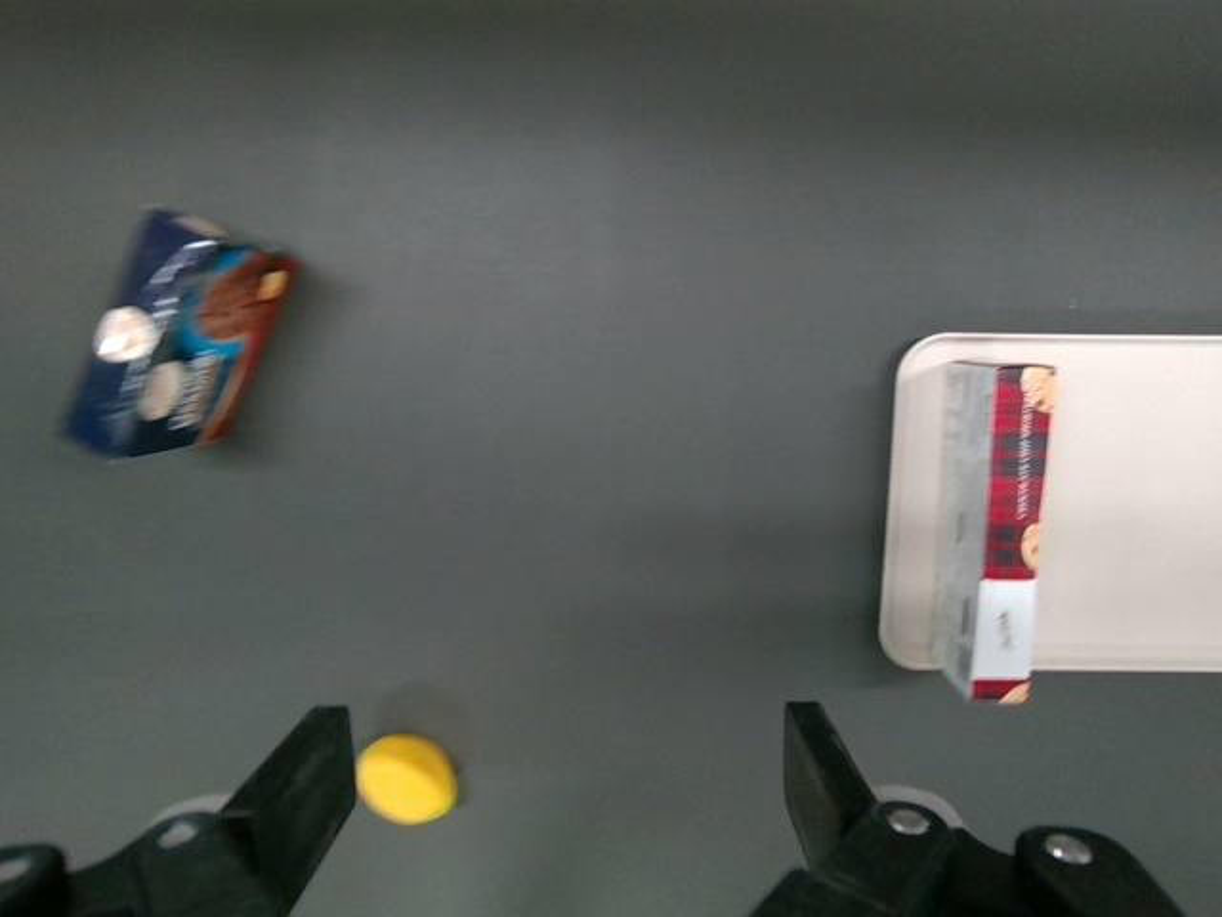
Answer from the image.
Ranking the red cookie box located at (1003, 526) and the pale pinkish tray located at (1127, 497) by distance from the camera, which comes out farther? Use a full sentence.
Checking the red cookie box located at (1003, 526) against the pale pinkish tray located at (1127, 497), the farther from the camera turns out to be the pale pinkish tray.
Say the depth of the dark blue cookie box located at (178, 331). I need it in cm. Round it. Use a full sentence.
The camera sees the dark blue cookie box located at (178, 331) at a depth of 48 cm.
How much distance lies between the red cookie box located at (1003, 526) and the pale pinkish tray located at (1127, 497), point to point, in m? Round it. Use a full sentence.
The vector from the red cookie box located at (1003, 526) to the pale pinkish tray located at (1127, 497) has a length of 0.17 m.
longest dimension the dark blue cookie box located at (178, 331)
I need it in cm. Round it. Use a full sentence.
Along its longest axis, the dark blue cookie box located at (178, 331) measures 16 cm.
